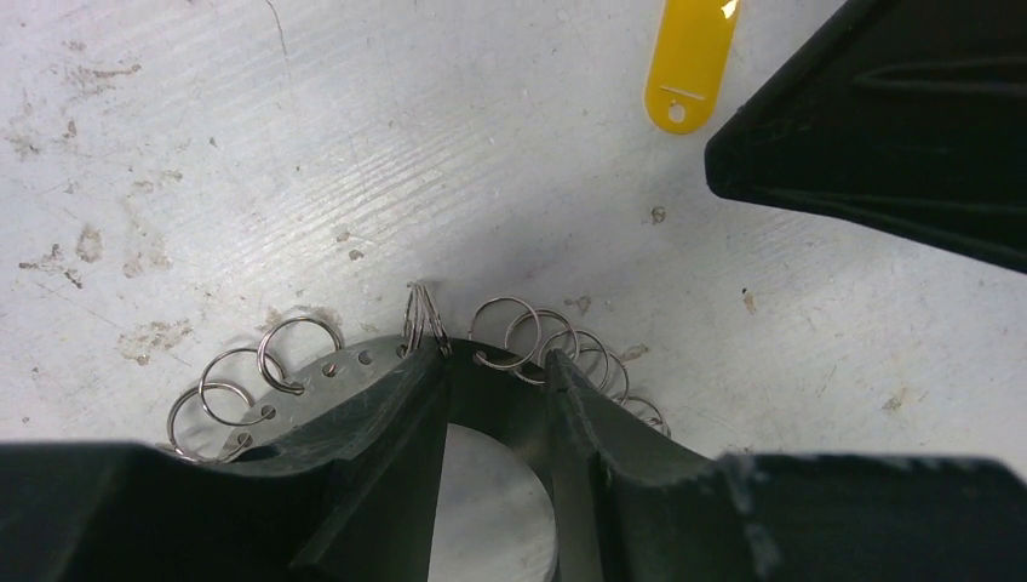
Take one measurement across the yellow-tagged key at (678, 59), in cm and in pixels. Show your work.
Actual size ≈ 2.2 cm
Edge pixels: (654, 53), (723, 71)
Size in the image = √((723 − 654)² + (71 − 53)²) = 71 px
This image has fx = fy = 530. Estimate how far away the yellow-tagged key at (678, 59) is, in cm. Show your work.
Depth = focal length × actual size / size in the image = 530 × 2.2 / 71 = 16.4 cm
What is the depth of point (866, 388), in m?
0.179
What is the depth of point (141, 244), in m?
0.152
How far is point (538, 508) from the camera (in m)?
0.174
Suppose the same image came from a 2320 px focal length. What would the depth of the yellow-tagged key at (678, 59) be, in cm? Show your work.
Depth = focal length × actual size / size in the image = 2320 × 2.2 / 71 = 71.9 cm
